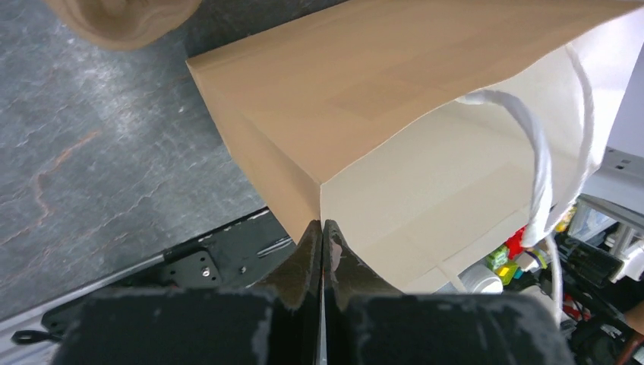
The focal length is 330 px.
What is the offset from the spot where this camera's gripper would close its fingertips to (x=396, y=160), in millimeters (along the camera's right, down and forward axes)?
(65, -40, 150)

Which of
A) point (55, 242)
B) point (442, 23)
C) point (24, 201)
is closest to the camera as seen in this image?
point (442, 23)

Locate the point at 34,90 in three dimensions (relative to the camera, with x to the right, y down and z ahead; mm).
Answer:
(-260, -82, 289)

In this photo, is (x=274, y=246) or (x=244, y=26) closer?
(x=244, y=26)

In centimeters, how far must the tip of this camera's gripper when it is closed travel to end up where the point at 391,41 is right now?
15.0

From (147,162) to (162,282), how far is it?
0.544 ft

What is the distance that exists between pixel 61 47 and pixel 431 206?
352 millimetres

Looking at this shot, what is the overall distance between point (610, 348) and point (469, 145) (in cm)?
394.6

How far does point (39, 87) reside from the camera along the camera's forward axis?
0.289m

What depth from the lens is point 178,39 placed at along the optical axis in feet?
1.044

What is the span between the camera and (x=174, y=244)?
41.9 cm

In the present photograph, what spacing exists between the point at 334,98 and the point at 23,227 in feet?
1.206

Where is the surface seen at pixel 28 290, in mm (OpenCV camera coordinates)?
(-337, 120, 367)

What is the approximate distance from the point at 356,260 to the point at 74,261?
415 millimetres

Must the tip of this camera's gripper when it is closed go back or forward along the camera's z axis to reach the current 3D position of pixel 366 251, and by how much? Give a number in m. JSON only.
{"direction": "forward", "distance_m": 0.115}

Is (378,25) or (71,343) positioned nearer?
(71,343)

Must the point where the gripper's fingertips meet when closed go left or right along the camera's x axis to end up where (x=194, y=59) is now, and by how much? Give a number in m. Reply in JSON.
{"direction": "left", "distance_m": 0.124}

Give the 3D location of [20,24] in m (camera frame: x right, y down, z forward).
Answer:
(-0.250, -0.130, 0.267)

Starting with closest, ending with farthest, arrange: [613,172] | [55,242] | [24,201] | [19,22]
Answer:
[19,22]
[24,201]
[55,242]
[613,172]

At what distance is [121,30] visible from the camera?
0.792ft

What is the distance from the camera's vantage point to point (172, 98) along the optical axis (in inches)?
13.40

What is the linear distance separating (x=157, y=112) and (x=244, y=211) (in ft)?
0.541

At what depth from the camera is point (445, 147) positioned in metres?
0.310

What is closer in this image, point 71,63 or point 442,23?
point 442,23

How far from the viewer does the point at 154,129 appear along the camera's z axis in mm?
346

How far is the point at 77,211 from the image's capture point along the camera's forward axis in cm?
35.1

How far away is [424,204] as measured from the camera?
0.948 feet
